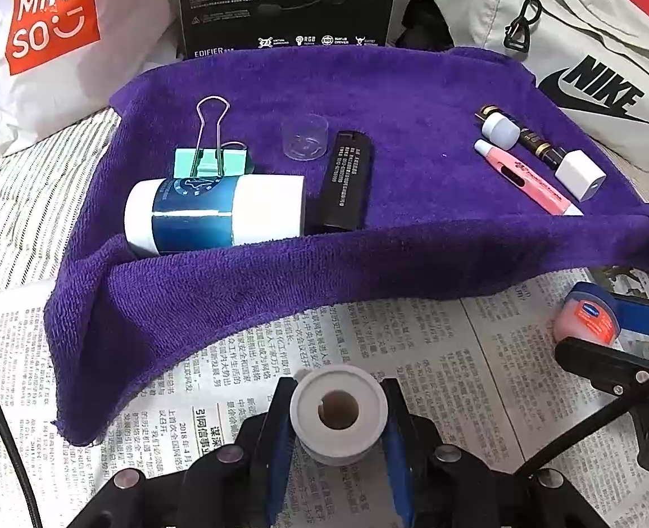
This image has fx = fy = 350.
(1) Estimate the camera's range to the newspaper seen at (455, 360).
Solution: The newspaper seen at (455, 360) appears at a camera distance of 0.133m.
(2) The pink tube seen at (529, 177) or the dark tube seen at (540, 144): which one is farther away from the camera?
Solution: Given the pink tube seen at (529, 177) and the dark tube seen at (540, 144), the farther one from the lens is the dark tube.
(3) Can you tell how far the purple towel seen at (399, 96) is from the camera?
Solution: The purple towel seen at (399, 96) sits 0.253m from the camera.
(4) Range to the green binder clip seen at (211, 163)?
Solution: The distance from the camera to the green binder clip seen at (211, 163) comes out to 0.168m.
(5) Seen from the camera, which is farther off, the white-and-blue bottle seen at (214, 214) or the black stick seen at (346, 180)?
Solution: Between the white-and-blue bottle seen at (214, 214) and the black stick seen at (346, 180), the greater distance from the camera belongs to the black stick.
